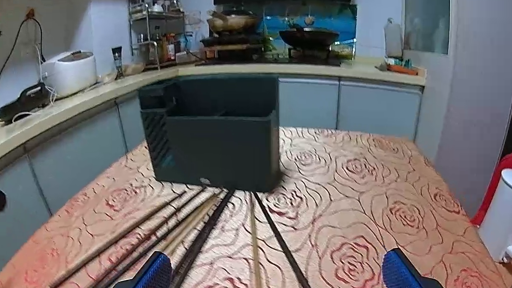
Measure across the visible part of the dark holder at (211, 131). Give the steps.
Real size ≈ 16.5 cm
Opposite edges: (208, 77), (211, 185)
Size in the image = √((211 − 208)² + (185 − 77)²) = 108 px
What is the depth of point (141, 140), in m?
1.036
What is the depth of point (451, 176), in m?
0.879
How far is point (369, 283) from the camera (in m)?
0.241
